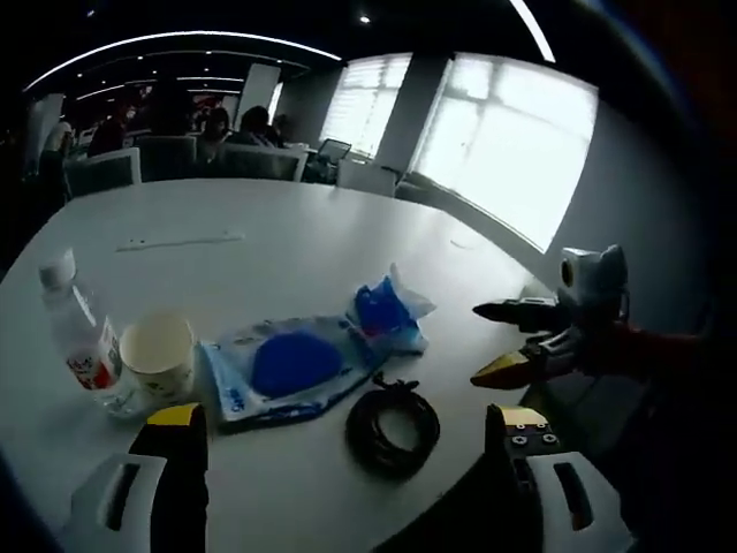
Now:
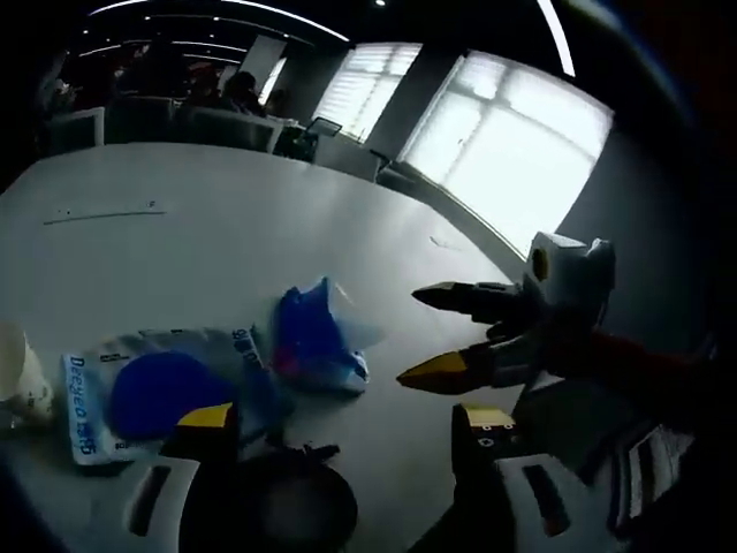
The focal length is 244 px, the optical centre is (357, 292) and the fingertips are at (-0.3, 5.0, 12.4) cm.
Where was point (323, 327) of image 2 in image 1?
[393, 309]
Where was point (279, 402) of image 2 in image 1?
[377, 357]
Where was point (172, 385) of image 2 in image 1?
[301, 354]
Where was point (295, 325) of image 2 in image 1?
[371, 311]
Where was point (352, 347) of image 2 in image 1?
[416, 318]
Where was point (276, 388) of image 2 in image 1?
[374, 349]
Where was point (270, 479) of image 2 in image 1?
[379, 407]
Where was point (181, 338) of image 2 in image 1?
[299, 323]
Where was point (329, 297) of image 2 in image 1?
[394, 289]
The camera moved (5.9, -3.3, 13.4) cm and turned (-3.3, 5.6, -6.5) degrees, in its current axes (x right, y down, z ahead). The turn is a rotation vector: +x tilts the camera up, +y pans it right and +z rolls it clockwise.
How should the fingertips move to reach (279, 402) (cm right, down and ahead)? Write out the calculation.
Same point in image 1: (377, 357)
Lens distortion: too large to triangulate
Depth by eye ≈ 20.8 cm
Right of the camera ≈ -7.5 cm
Down from the camera ≈ 10.5 cm
From the fingertips = (right, down, depth) − fingertips = (-7.5, 10.5, 20.8) − (-0.3, 5.0, 12.4) = (-7.2, 5.5, 8.4) cm
Between the fingers? no
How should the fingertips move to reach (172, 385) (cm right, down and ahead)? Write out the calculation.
Same point in image 1: (301, 354)
Lens distortion: too large to triangulate
Depth by eye ≈ 16.1 cm
Right of the camera ≈ -16.7 cm
Down from the camera ≈ 8.4 cm
From the fingertips = (right, down, depth) − fingertips = (-16.7, 8.4, 16.1) − (-0.3, 5.0, 12.4) = (-16.4, 3.4, 3.7) cm
Between the fingers? no
